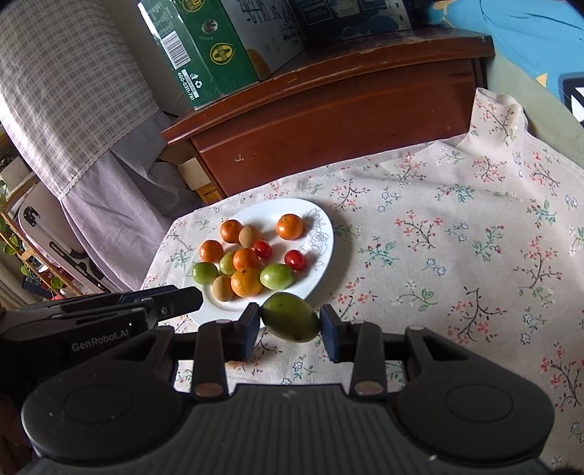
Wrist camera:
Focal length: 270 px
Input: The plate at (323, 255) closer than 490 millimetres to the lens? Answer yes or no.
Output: Yes
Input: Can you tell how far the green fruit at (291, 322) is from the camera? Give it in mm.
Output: Approximately 137 millimetres
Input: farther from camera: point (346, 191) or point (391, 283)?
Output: Point (346, 191)
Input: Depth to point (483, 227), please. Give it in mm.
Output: Approximately 235 millimetres
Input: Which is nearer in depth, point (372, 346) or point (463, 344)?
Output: Point (372, 346)
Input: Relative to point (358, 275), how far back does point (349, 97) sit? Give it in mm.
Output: Approximately 47 millimetres
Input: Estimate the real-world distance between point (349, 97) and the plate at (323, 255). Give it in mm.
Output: Approximately 212 millimetres
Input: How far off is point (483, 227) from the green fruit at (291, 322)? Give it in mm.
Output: Approximately 237 millimetres
